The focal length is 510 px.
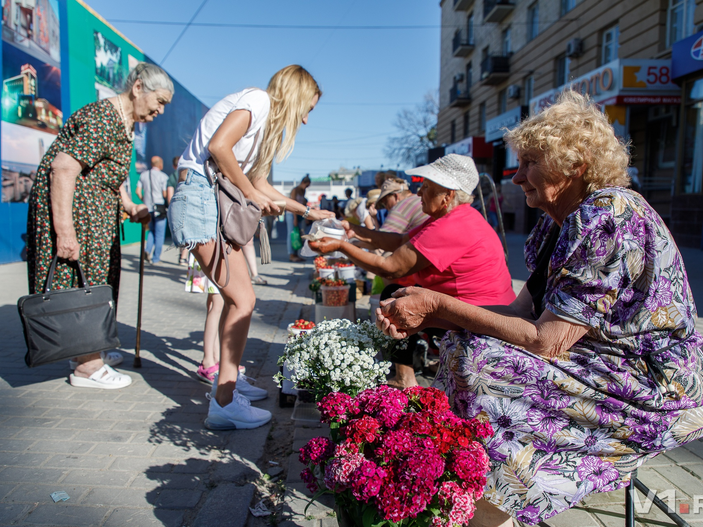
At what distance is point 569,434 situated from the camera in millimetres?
1647

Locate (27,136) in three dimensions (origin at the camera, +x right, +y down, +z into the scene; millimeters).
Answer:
(-5910, -2320, 9307)

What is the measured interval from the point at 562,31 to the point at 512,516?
67.9 ft

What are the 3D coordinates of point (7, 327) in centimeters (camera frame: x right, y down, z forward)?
(-328, 61, 485)

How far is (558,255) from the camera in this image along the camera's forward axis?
1.63m

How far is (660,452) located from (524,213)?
19945 mm

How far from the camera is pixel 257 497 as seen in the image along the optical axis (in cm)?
223

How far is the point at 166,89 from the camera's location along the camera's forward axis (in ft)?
10.5

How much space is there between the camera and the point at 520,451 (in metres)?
1.65

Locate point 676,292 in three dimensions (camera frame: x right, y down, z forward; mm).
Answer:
(1011, 89, 1591)

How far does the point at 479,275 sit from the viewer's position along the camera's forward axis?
109 inches

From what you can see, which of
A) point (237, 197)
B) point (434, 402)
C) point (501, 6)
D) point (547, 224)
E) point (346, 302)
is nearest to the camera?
point (434, 402)

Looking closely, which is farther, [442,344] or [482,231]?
[482,231]

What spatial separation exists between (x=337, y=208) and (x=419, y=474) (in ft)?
60.2

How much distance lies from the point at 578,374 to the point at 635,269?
38cm

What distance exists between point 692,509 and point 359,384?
4.69 feet

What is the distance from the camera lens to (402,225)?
15.7 feet

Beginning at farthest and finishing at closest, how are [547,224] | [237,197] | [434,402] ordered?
[237,197], [547,224], [434,402]

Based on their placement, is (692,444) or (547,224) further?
(692,444)

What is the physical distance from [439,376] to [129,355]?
3.06 m

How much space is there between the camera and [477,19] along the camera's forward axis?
2774 cm

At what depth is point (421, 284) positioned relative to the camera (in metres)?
2.94

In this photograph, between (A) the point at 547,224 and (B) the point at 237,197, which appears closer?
(A) the point at 547,224
